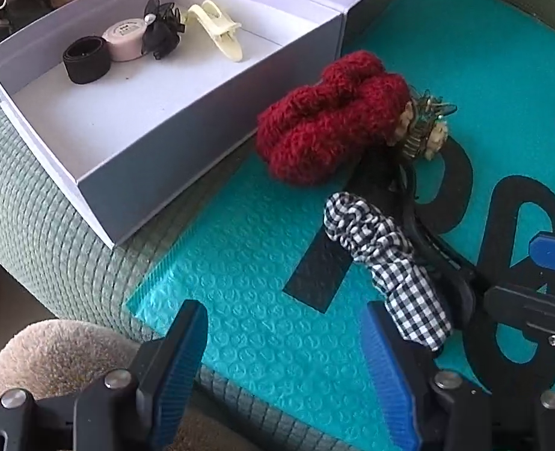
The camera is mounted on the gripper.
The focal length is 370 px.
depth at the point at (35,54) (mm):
264
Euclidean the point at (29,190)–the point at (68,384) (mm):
151
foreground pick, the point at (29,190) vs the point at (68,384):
point at (68,384)
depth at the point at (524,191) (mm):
233
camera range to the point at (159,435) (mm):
68
